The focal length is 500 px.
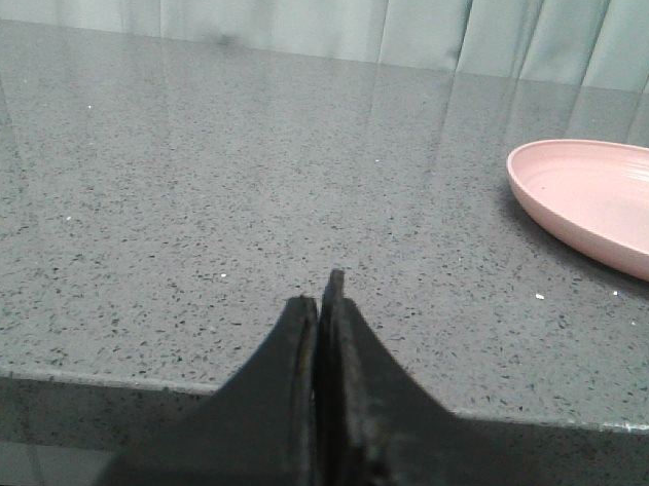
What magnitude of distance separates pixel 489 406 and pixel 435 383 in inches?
0.81

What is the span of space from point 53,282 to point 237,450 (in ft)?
0.68

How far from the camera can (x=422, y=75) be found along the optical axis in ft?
2.32

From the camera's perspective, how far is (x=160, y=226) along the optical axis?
283mm

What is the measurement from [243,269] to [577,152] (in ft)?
0.98

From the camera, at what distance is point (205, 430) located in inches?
2.55

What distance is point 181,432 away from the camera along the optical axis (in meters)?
0.06

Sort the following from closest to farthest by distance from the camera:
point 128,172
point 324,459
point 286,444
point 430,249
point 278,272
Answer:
point 286,444 < point 324,459 < point 278,272 < point 430,249 < point 128,172

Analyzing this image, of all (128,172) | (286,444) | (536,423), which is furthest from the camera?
(128,172)

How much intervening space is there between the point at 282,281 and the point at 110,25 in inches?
25.98

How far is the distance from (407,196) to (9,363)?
0.25 metres

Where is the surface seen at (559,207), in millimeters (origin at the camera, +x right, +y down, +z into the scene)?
(163, -25, 351)

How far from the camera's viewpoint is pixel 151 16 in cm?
72.6

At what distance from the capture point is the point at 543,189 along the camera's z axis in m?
0.37

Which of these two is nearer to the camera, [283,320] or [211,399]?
[211,399]

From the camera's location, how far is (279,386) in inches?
3.06

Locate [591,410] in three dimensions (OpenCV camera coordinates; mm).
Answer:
(102, 64, 197)

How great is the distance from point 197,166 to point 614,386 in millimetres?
279

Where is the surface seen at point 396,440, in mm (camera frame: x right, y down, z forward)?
(9, 24, 63)

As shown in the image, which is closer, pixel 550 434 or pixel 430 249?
pixel 550 434

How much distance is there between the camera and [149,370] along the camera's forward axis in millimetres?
192

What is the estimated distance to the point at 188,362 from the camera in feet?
0.65

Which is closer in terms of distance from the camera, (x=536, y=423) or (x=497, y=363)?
(x=536, y=423)
